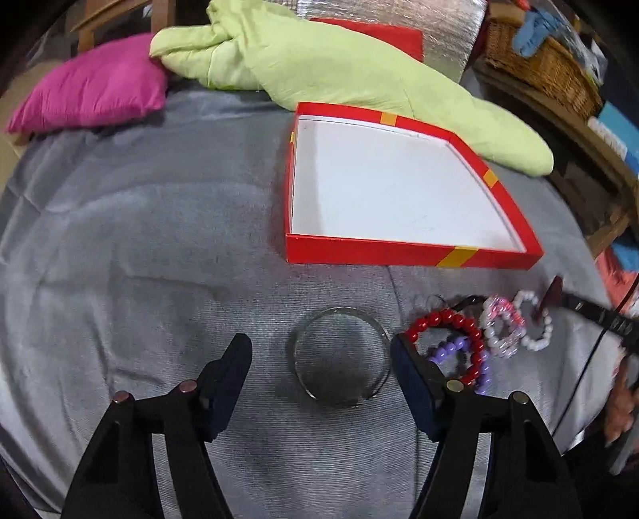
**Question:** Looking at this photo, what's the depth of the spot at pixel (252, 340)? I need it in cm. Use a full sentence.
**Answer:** Measured from the camera, the spot at pixel (252, 340) is 13.9 cm away.

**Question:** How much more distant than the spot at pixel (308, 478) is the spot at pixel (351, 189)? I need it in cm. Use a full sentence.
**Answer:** The depth of the spot at pixel (351, 189) exceeds that of the spot at pixel (308, 478) by 12.2 cm.

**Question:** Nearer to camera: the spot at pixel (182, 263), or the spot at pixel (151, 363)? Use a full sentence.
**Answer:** Of the spot at pixel (182, 263) and the spot at pixel (151, 363), the shallower in depth is the spot at pixel (151, 363).

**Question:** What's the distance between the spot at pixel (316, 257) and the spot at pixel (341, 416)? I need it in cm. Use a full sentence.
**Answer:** The 3D distance between the spot at pixel (316, 257) and the spot at pixel (341, 416) comes to 10.5 cm.

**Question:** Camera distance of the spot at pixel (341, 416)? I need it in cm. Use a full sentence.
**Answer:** The photo places the spot at pixel (341, 416) at a depth of 12.2 cm.

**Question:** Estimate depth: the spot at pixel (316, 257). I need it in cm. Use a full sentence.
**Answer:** The spot at pixel (316, 257) appears at a camera distance of 17.0 cm.

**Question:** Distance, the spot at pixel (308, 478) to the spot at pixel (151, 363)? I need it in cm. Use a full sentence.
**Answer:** A string stretched from the spot at pixel (308, 478) to the spot at pixel (151, 363) would measure 11.6 cm.

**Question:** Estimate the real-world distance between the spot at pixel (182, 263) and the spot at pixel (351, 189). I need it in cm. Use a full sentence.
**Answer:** Measured point to point, the spot at pixel (182, 263) and the spot at pixel (351, 189) are 16.2 cm apart.

